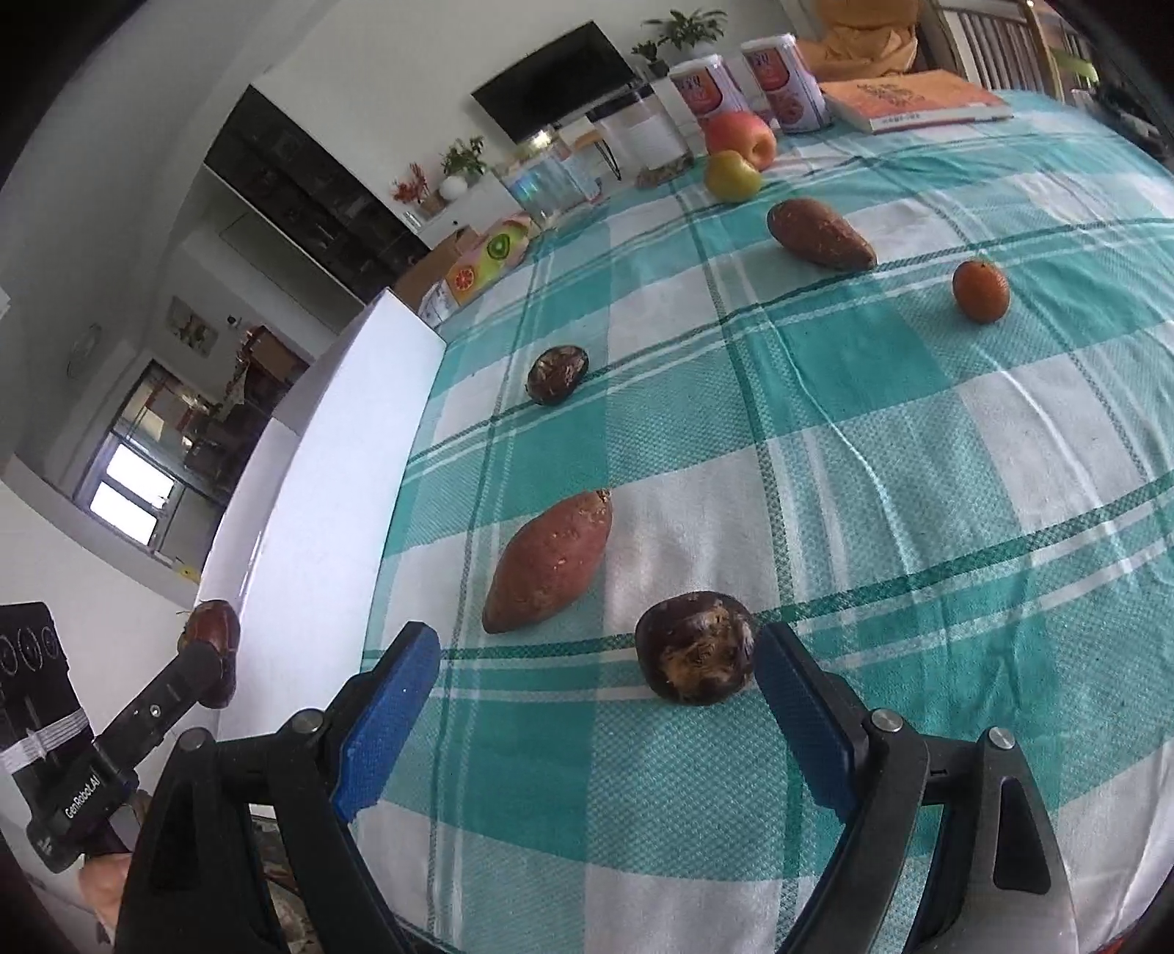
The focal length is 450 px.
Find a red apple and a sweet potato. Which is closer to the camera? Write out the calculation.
Red apple: at (742, 136), depth ≈ 28.7 cm
Sweet potato: at (551, 562), depth ≈ 18.4 cm
Depths: 18.4 < 28.7
Closer to the camera: sweet potato
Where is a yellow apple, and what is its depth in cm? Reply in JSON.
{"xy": [731, 177], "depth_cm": 28.3}
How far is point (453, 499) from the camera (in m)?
0.31
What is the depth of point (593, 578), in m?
0.21
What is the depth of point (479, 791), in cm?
18.0
